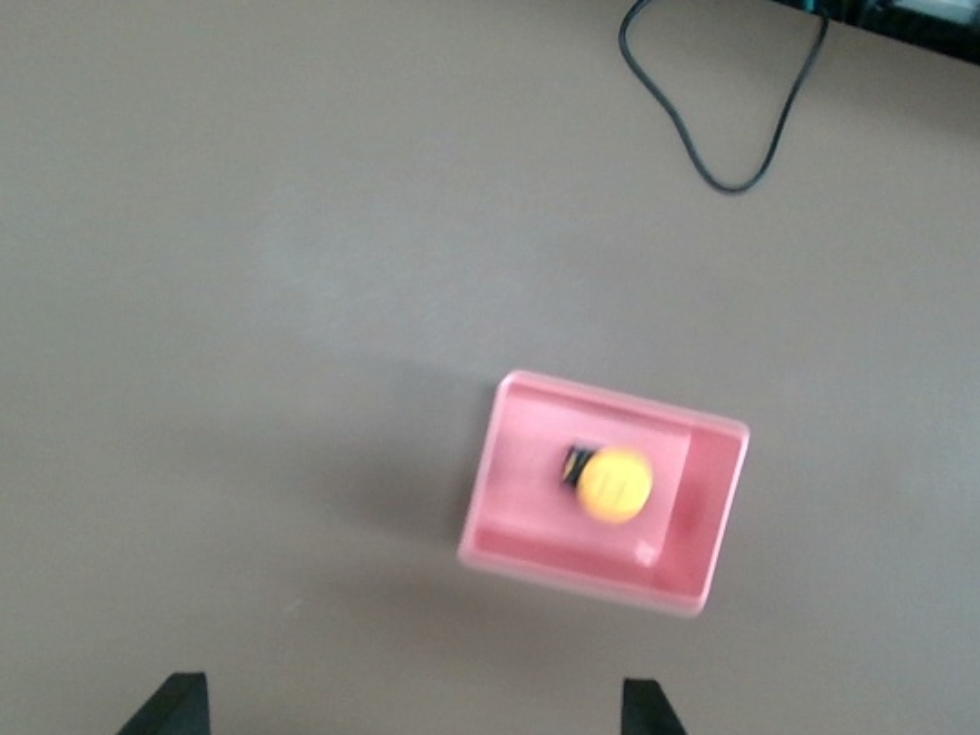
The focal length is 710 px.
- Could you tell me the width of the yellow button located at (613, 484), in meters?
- 0.040 m
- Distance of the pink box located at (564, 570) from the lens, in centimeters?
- 42.6 cm
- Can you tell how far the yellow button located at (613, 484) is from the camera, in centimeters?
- 38.0 cm
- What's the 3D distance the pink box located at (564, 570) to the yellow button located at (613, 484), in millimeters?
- 74 mm
